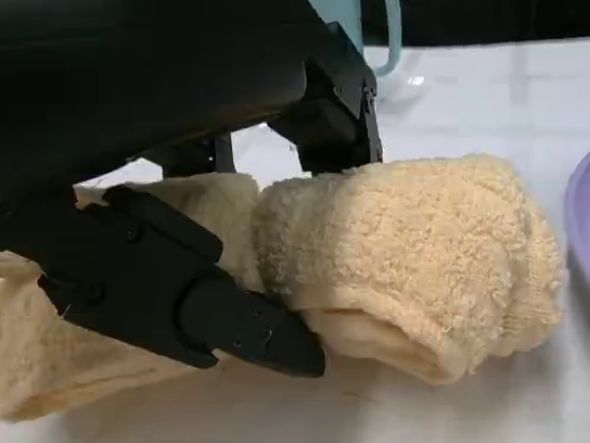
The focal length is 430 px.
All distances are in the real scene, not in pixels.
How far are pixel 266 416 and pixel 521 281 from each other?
0.089 metres

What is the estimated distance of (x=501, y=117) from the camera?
0.271 m

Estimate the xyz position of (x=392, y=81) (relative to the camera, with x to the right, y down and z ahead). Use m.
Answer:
(0.084, -0.122, 0.365)

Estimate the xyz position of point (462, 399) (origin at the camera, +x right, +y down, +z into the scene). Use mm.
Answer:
(51, 54, 129)

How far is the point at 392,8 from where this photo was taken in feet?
0.911

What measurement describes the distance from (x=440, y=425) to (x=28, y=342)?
0.115 metres

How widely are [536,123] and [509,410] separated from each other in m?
0.197

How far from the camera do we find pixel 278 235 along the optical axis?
113 mm

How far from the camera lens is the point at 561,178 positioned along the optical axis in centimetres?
20.6

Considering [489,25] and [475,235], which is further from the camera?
[489,25]

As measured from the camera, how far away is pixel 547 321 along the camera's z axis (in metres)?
0.109

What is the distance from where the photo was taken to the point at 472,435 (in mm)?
120

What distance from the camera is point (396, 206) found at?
104 mm

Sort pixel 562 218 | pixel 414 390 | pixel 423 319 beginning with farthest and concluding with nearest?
pixel 562 218, pixel 414 390, pixel 423 319

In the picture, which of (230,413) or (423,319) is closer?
(423,319)

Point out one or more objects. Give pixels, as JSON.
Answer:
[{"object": "towel", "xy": [415, 242]}]

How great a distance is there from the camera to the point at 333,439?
12.9 cm

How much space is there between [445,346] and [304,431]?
0.200ft
